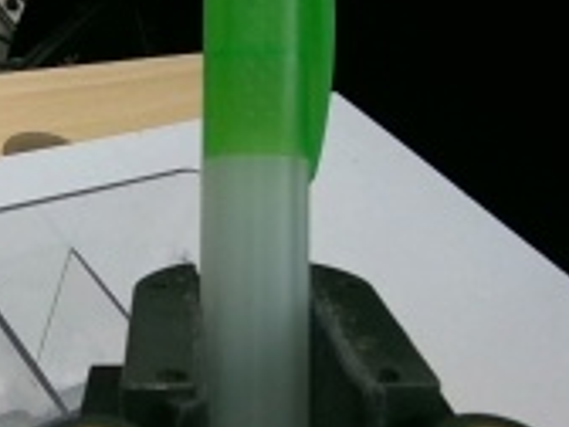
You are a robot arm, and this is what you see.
Is the marker at (248, 377) further back in the scene than the point at (18, 99)? Yes or no? Answer: no
Determine whether the point at (154, 22) is located at a distance greater than 700mm from the camera. Yes or no? Answer: yes
Depth check: is the point at (38, 381) in front of the point at (482, 381) from the camera's point of view? Yes or no? Answer: yes
